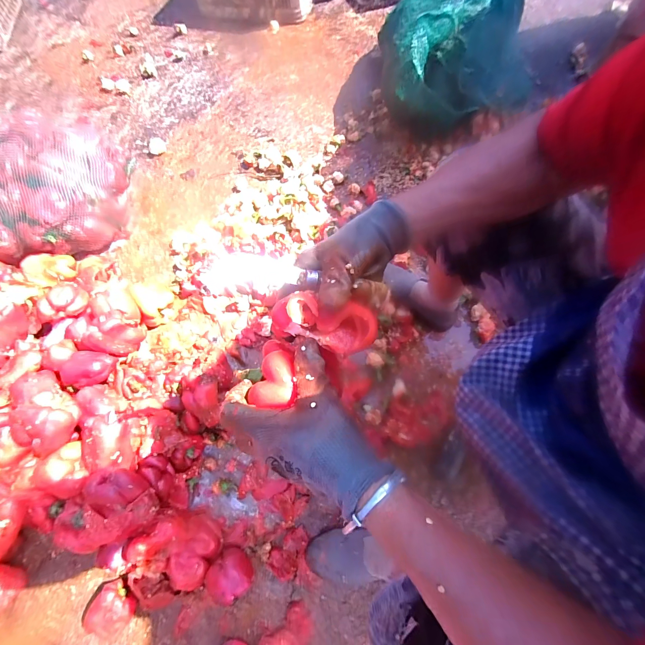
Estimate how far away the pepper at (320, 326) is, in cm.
28.6
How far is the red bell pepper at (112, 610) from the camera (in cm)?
57.4
